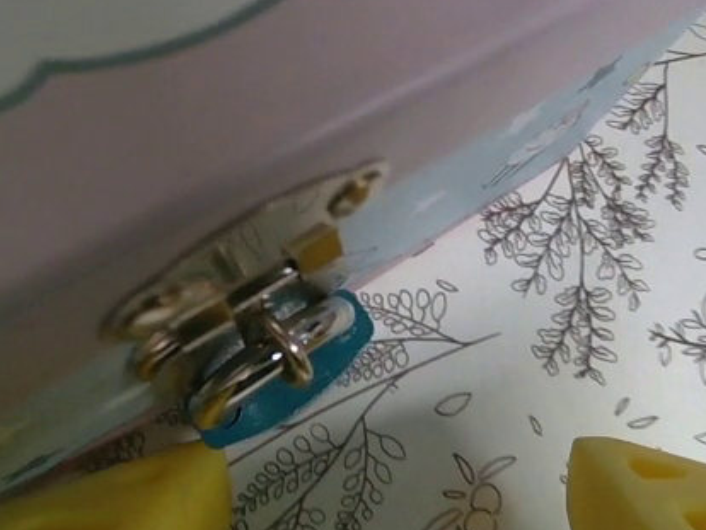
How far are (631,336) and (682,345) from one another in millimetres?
10

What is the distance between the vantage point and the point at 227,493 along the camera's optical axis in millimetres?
96

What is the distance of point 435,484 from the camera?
0.348ft

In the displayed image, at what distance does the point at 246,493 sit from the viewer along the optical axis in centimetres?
10.2

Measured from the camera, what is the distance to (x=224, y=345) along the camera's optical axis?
2.94 inches

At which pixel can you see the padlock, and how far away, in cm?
(277,363), 7.7 cm

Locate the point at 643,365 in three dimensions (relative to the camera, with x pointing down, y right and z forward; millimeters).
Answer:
(18, 52, 118)

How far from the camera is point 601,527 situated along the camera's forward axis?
82 millimetres

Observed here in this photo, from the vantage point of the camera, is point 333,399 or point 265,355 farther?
point 333,399

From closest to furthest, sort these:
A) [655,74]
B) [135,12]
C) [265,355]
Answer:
[135,12], [265,355], [655,74]

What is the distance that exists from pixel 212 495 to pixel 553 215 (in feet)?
0.255

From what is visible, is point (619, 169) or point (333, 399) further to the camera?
point (619, 169)

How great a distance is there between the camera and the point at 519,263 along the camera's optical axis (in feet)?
0.395

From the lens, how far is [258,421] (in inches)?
3.60

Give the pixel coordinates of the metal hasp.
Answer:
(237,285)

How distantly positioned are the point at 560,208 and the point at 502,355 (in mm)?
32

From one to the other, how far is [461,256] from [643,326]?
1.43 inches

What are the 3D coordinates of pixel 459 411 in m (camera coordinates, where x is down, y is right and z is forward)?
(0.024, 0.018, 0.110)

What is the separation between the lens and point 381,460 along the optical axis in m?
0.106

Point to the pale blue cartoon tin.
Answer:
(398, 72)
